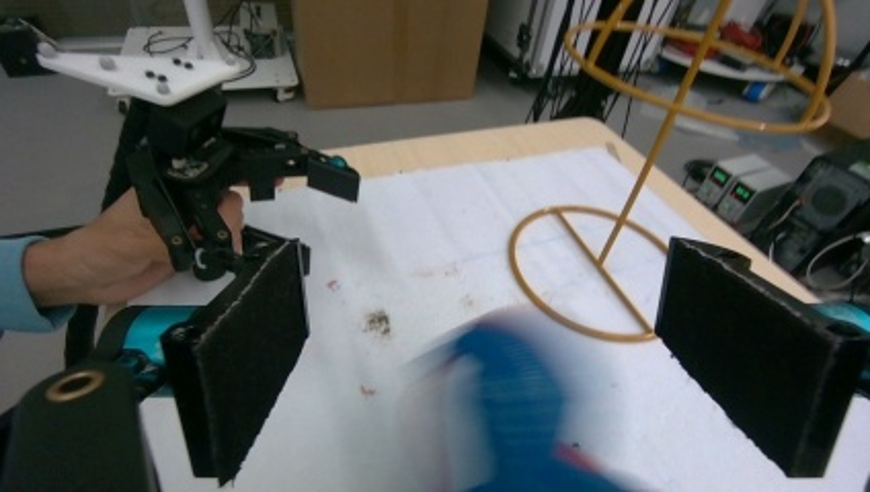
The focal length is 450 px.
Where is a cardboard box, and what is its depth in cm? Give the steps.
Location: (388, 52)
Opposite edges: (296, 54), (479, 54)
Size in pixels = 479 - 296 = 183 px
Real size ≈ 73.5 cm
Depth = focal length × real size / size in pixels = 450 × 73.5 / 183 = 180.7 cm
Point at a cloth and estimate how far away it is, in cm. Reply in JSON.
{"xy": [23, 316], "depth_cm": 28.3}
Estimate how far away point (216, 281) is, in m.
0.344
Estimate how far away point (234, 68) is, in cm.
25.9
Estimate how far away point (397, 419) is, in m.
0.281
